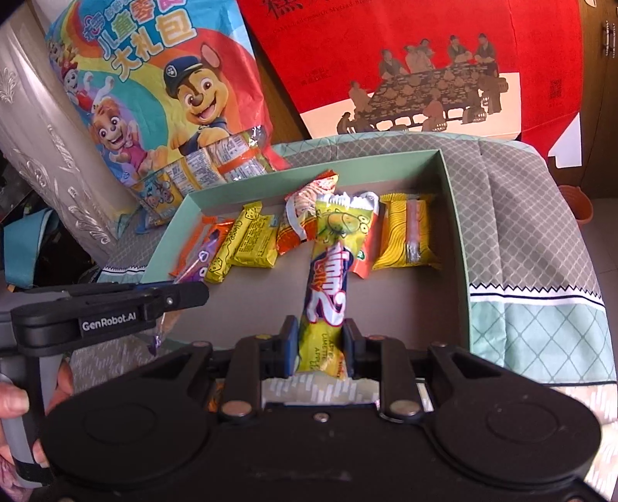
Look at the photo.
Q: Please compare the spot at pixel x=209, y=226 and the spot at pixel x=157, y=211 and say which is nearer to the camera.
[A] the spot at pixel x=157, y=211 [B] the spot at pixel x=209, y=226
A: [B] the spot at pixel x=209, y=226
Q: Quick one: depth of the spot at pixel x=161, y=90?
[A] 1404 millimeters [B] 699 millimeters [C] 348 millimeters
A: [C] 348 millimeters
Q: Let me know whether the spot at pixel x=254, y=51 is farther from the camera than 100 millimeters.
[A] Yes [B] No
A: [A] Yes
Q: So how far away from us is the spot at pixel x=537, y=399 in this picture?
[A] 47 millimeters [B] 26 millimeters
A: [A] 47 millimeters
Q: I'd like the distance from the camera to the spot at pixel x=529, y=301.
[A] 424 millimeters [B] 1588 millimeters [C] 821 millimeters [D] 219 millimeters
A: [D] 219 millimeters
Q: the camera and the spot at pixel x=236, y=194 more than 600 millimeters apart?
[A] Yes [B] No
A: [B] No
Q: Please estimate how far the spot at pixel x=254, y=51 lies from the spot at pixel x=161, y=90.
[A] 101 millimeters [B] 64 millimeters [C] 159 millimeters [D] 41 millimeters
A: [C] 159 millimeters
